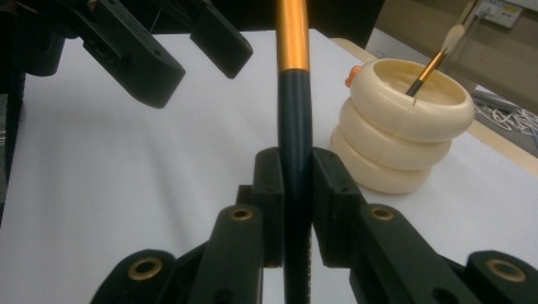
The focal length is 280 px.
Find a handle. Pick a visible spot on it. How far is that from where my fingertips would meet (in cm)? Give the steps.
Where the fingertips would meet: pixel (290, 168), depth ~ 11.2 cm
Handle: pixel (295, 146), depth ~ 8.5 cm
Ahead = object depth - fingertip depth = 8.5 - 11.2 = -2.7 cm
Right of the fingertips ~ -0.1 cm
Down from the fingertips ~ -0.8 cm
Straight-line distance = sqrt(ahead**2 + right**2 + down**2) = sqrt((-2.7)**2 + (-0.1)**2 + (-0.8)**2) = 2.8 cm
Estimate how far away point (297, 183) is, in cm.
8.6
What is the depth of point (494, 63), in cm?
129.3
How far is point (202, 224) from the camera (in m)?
0.21
